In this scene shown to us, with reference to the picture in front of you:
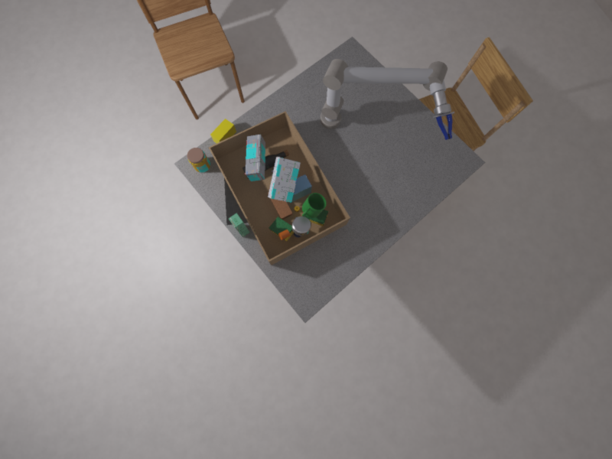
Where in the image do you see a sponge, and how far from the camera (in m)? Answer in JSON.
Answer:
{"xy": [281, 227], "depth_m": 1.440}

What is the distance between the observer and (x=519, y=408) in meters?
2.023

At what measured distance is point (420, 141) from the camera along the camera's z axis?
1616 millimetres

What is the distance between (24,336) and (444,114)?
2800 mm

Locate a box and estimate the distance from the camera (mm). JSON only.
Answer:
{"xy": [301, 187], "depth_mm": 1445}

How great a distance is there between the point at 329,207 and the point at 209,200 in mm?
572

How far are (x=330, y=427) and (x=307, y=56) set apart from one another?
9.014 ft

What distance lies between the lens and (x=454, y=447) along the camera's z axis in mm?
1963

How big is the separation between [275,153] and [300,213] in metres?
0.333

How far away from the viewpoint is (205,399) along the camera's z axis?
6.555 feet

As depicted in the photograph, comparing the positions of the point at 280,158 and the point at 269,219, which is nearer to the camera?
the point at 280,158

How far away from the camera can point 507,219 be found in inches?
91.44

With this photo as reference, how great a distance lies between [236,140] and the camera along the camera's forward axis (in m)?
1.507

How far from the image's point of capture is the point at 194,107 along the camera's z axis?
2492 millimetres

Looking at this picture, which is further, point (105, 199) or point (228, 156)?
point (105, 199)

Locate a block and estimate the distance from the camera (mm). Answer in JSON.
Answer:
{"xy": [223, 131], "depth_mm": 1534}

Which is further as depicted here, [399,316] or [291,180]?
[399,316]

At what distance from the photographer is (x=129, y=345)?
81.31 inches

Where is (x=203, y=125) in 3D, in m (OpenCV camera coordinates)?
(-0.796, -0.802, 2.455)

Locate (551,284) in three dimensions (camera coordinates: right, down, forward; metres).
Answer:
(1.717, 0.387, 2.215)
